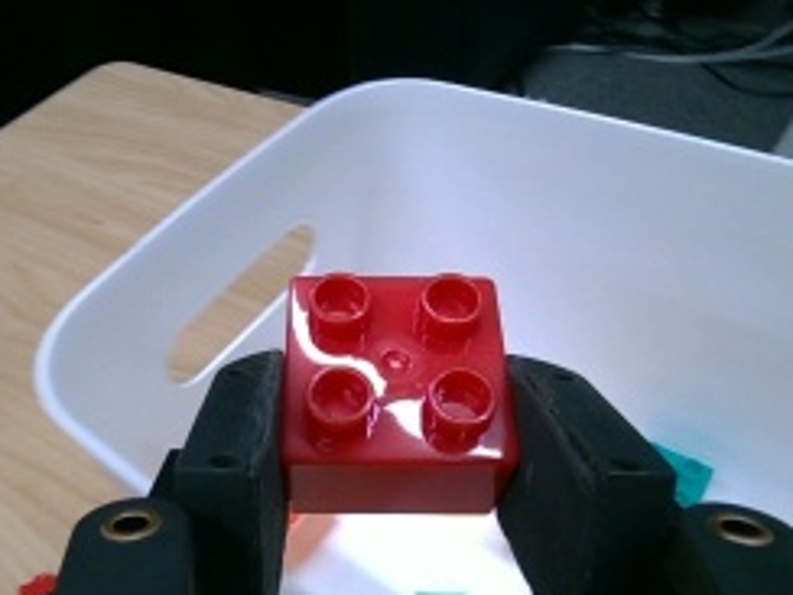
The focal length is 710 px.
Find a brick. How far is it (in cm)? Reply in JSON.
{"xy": [398, 391], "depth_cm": 10.0}
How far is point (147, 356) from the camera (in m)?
0.230
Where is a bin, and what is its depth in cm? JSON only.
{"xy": [138, 326], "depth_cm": 22.2}
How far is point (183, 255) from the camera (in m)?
0.228
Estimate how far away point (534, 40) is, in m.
1.777
